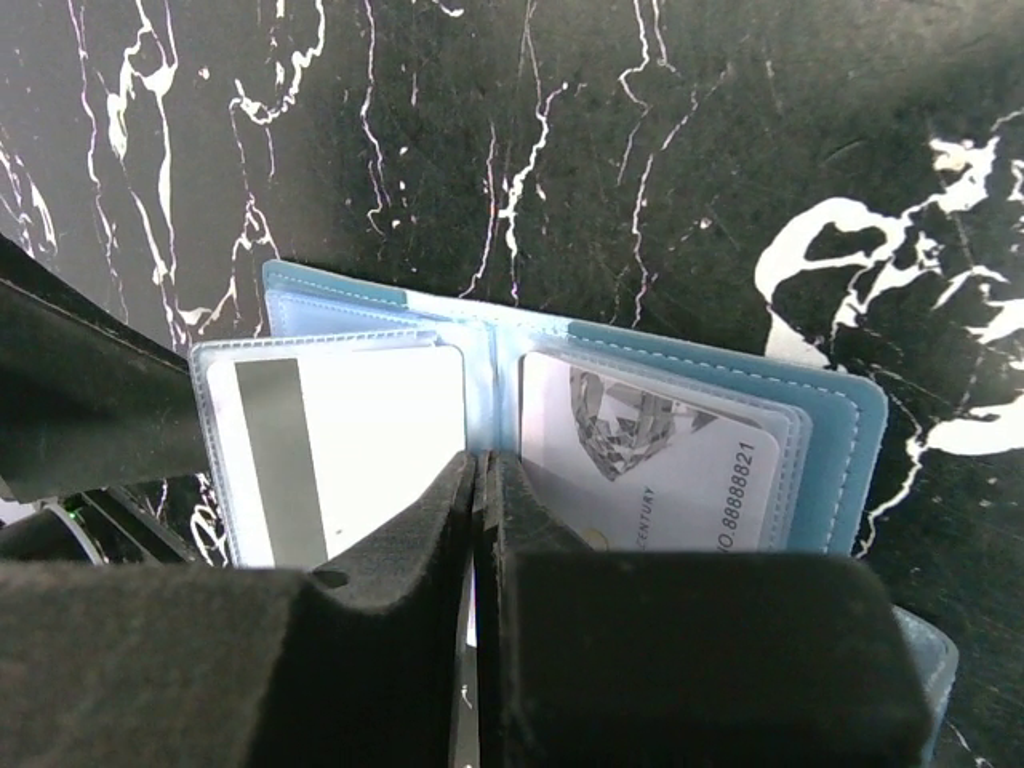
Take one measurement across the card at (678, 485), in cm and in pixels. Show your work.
Real size ≈ 5.1 cm
Edges: (520, 433), (765, 514)
Size in pixels = sqrt((765 - 520)^2 + (514 - 433)^2) = 258 px
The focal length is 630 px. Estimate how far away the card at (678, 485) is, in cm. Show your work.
Depth = focal length * real size / size in pixels = 630 * 5.1 / 258 = 12.5 cm
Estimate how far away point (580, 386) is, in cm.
12.1
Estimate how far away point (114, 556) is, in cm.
33.6
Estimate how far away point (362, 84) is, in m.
0.138
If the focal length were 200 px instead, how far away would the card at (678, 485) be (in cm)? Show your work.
Depth = focal length * real size / size in pixels = 200 * 5.1 / 258 = 4.0 cm
